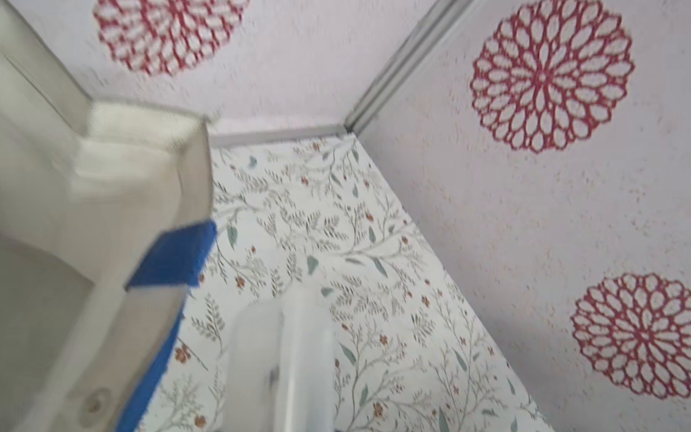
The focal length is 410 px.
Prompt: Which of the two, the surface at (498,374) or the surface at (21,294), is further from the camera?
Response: the surface at (498,374)

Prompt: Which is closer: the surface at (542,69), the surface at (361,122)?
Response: the surface at (542,69)

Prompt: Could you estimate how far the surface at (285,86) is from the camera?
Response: 60.9 centimeters

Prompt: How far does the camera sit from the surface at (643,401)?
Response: 66.1 centimeters

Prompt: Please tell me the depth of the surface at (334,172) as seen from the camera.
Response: 66.9 centimeters

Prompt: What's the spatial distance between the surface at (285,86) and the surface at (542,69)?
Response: 38.4 centimeters

